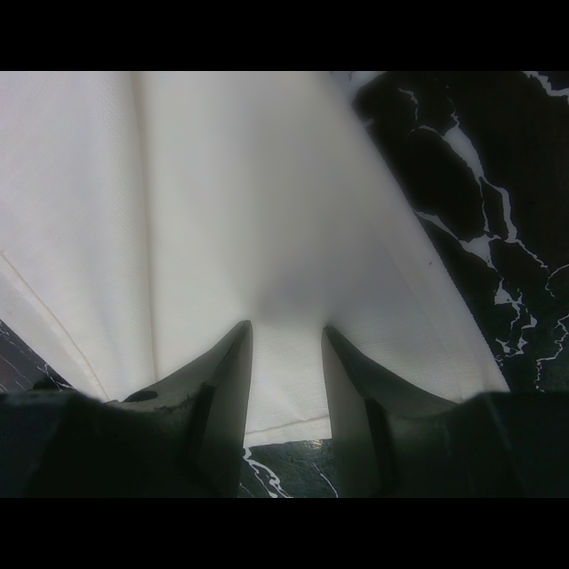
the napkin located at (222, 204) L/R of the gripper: Left.
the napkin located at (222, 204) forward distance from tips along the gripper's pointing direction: 1 inch.
